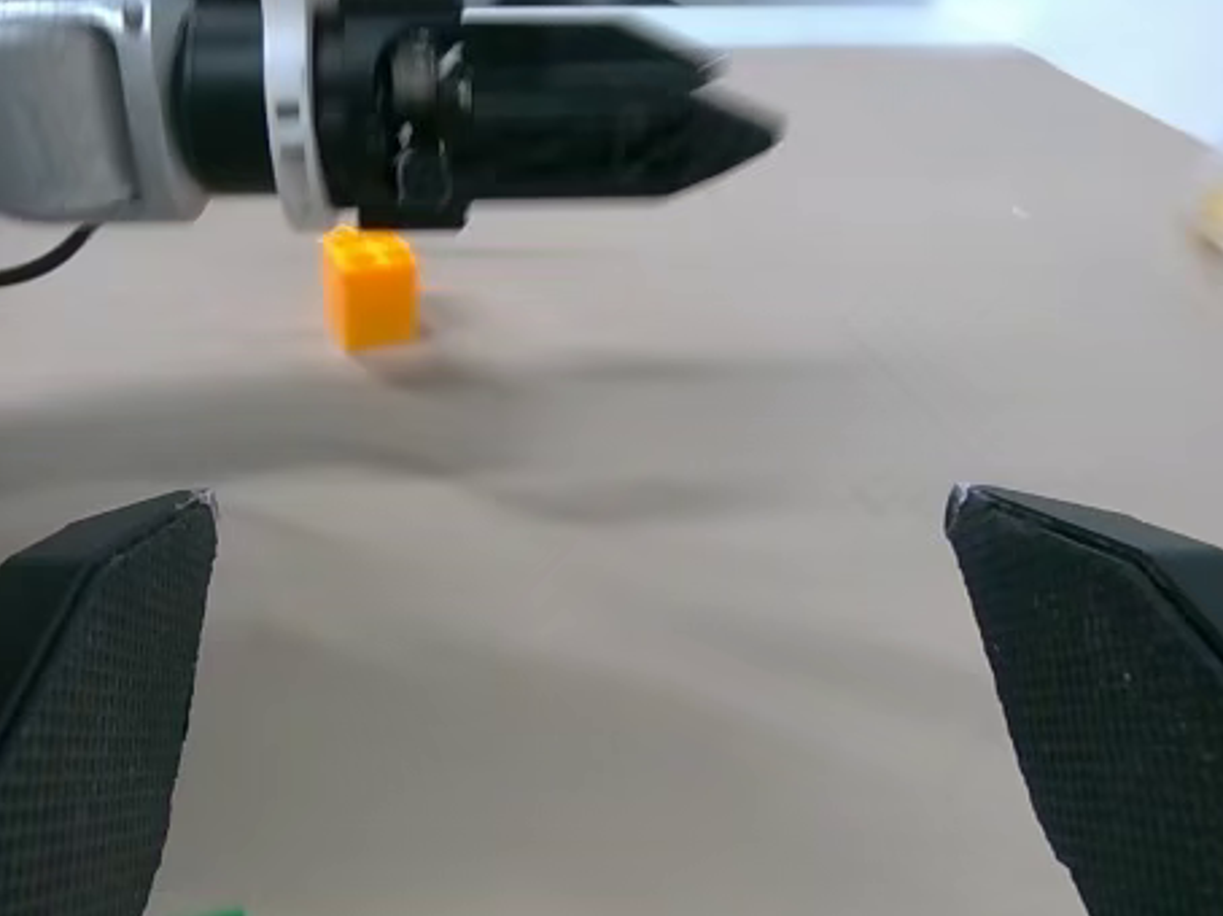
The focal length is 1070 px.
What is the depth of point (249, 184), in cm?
27.9
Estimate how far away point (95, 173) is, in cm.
27.0
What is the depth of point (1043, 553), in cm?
8.7
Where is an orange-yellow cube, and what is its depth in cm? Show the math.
Pixel: (367, 289)
Edges: (325, 292), (422, 286)
Size in pixels = sqrt((422 - 325)^2 + (292 - 286)^2) = 97 px
Physical size ≈ 3.7 cm
Depth = focal length * physical size / size in pixels = 1070 * 3.7 / 97 = 40.8 cm
